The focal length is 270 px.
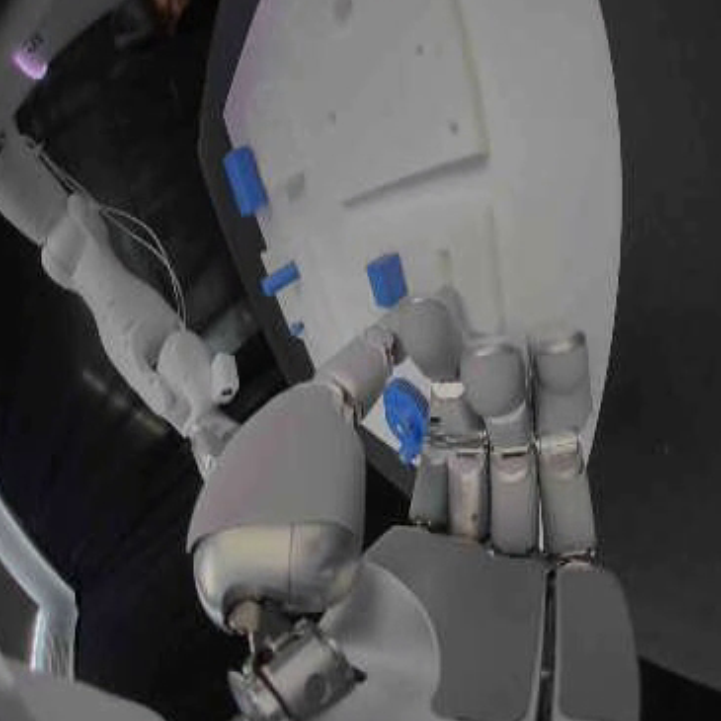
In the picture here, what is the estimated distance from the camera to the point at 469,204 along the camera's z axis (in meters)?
0.105

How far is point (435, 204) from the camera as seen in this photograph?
0.403 ft

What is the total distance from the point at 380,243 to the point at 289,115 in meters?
0.118

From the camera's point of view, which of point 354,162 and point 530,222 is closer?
point 530,222

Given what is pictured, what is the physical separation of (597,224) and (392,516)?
2.277 feet

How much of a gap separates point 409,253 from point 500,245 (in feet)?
0.178

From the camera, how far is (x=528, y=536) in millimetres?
72

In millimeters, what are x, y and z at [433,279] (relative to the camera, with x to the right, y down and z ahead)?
(39, -36, 140)

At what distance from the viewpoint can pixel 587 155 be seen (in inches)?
2.36

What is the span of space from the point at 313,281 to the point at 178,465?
1.463m

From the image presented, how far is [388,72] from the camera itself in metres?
0.098

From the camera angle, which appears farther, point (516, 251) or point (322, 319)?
point (322, 319)

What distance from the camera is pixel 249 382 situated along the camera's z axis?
132.0cm

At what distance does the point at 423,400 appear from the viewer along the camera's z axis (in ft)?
0.676

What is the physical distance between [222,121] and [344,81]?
0.342 metres

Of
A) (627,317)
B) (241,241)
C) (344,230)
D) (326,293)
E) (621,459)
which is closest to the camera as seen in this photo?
(627,317)

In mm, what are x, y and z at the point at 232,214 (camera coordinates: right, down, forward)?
(-264, -233, 487)

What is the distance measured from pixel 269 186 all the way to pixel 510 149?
214 mm

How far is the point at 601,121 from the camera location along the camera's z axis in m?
0.051

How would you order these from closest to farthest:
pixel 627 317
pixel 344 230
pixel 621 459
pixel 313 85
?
pixel 627 317 < pixel 621 459 < pixel 313 85 < pixel 344 230

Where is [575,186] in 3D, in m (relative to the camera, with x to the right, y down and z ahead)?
(0.075, -0.052, 0.068)

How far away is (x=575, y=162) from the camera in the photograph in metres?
0.065

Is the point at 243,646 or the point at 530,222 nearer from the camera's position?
the point at 530,222
